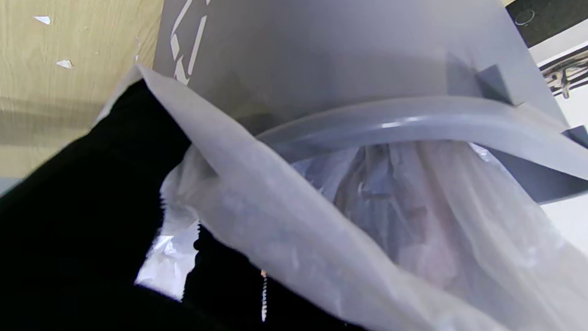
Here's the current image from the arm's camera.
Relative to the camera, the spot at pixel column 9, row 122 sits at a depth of 0.491 m.
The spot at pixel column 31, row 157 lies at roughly 0.627 m from the camera.
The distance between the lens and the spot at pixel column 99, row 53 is 0.373 m.
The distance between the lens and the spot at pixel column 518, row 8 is 0.409 m.
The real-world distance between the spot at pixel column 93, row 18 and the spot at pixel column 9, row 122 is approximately 0.310 m.
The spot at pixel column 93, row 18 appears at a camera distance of 0.322 m.
